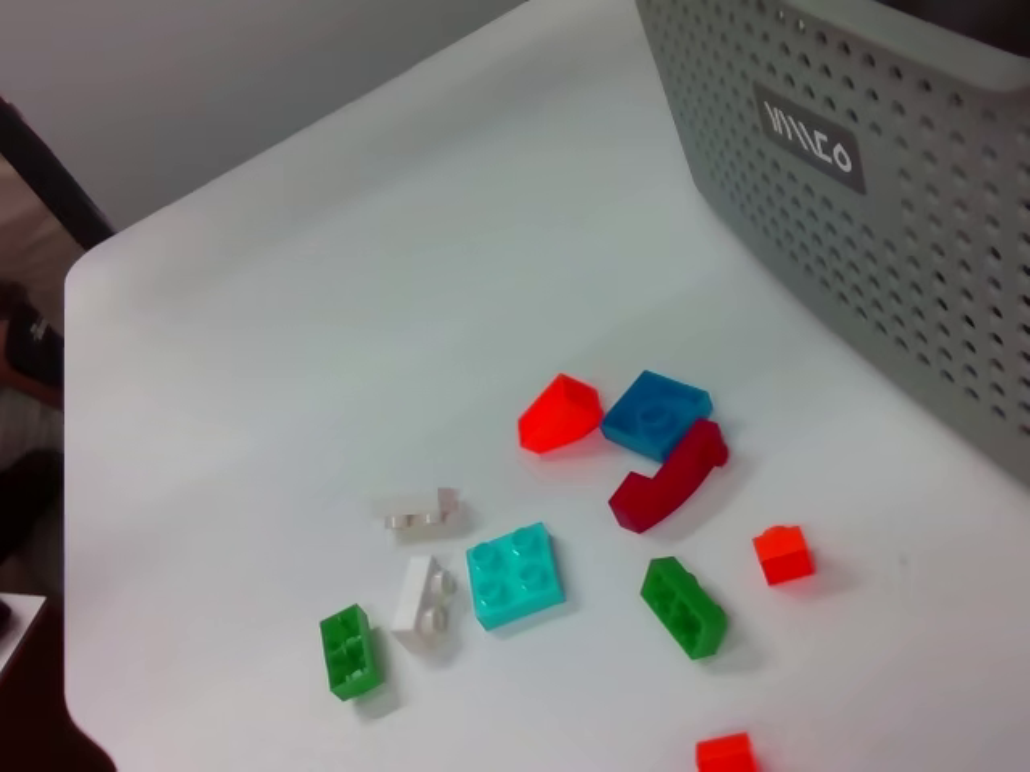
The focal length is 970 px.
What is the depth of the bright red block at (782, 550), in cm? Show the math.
Actual size: about 1.8 cm
Edge pixels: (774, 526), (792, 578)
Size in the image = sqrt((792 - 774)^2 + (578 - 526)^2) = 55 px
Depth = focal length * actual size / size in the image = 970 * 1.8 / 55 = 31.7 cm
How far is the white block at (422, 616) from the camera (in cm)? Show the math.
Actual size: about 3.3 cm
Edge pixels: (413, 650), (437, 563)
Size in the image = sqrt((437 - 413)^2 + (650 - 563)^2) = 90 px
Depth = focal length * actual size / size in the image = 970 * 3.3 / 90 = 35.6 cm
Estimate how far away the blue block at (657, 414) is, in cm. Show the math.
Actual size: about 3.4 cm
Edge pixels: (628, 448), (683, 385)
Size in the image = sqrt((683 - 628)^2 + (448 - 385)^2) = 84 px
Depth = focal length * actual size / size in the image = 970 * 3.4 / 84 = 39.3 cm
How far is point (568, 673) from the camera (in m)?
0.332
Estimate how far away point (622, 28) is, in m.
0.628
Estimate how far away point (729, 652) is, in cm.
31.6
